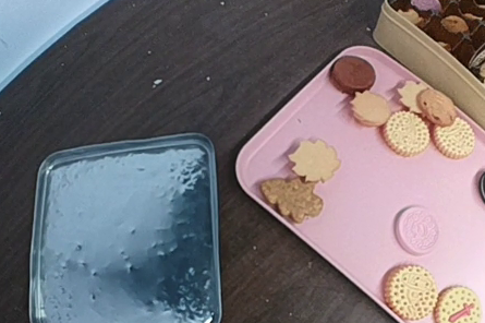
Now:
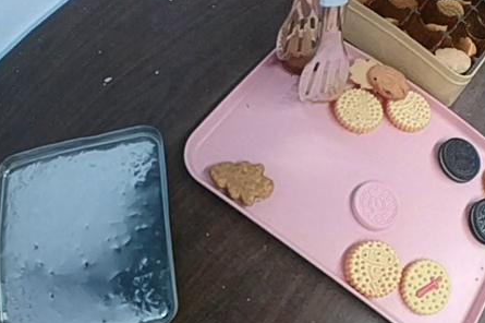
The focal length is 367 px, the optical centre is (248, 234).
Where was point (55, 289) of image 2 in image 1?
[96, 291]
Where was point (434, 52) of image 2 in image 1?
[482, 81]
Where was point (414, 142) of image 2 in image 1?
[458, 169]
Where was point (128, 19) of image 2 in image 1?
[178, 20]
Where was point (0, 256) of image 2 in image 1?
[40, 253]
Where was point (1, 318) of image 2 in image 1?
[39, 315]
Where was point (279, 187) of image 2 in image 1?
[328, 206]
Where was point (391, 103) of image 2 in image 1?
[438, 128]
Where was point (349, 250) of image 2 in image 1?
[389, 273]
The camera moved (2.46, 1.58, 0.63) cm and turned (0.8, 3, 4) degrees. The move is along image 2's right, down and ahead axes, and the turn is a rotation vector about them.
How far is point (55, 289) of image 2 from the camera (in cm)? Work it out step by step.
Same point in image 1: (96, 291)
Lens distortion: too large to triangulate
Estimated depth ≈ 29.5 cm
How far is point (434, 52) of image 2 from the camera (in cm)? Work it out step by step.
Same point in image 1: (482, 81)
Lens distortion: too large to triangulate
Estimated depth ≈ 31.3 cm
